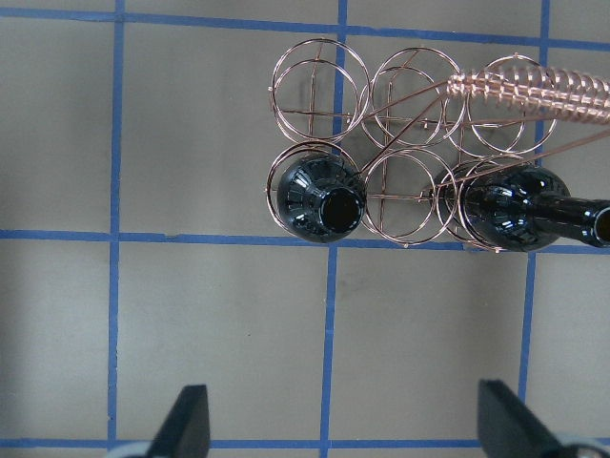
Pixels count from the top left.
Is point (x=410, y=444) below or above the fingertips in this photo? below
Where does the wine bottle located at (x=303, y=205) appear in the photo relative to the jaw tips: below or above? above
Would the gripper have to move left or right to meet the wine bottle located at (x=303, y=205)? left
